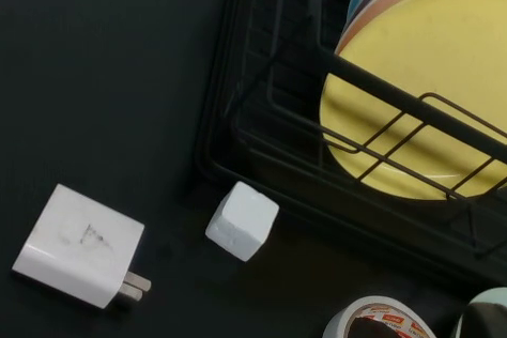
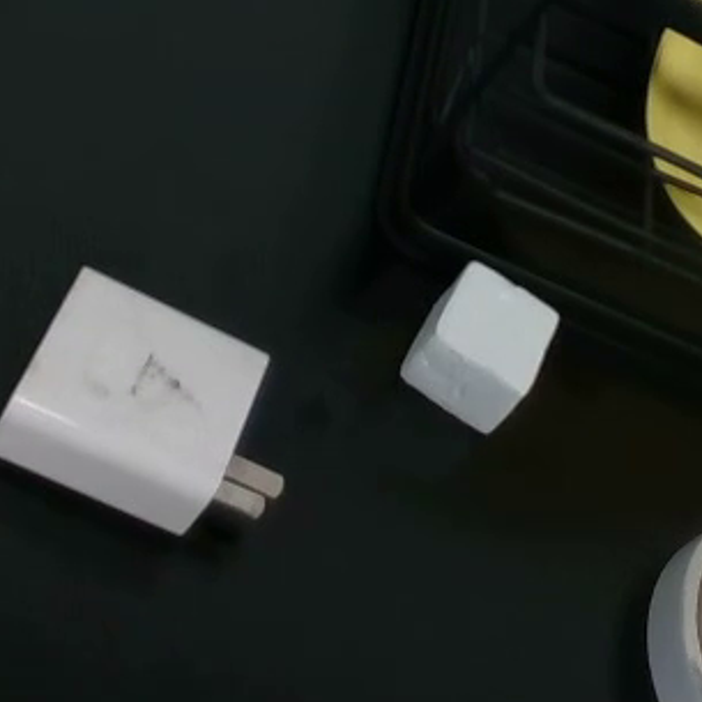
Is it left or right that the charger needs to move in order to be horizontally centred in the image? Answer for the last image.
right
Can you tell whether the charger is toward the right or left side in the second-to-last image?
left
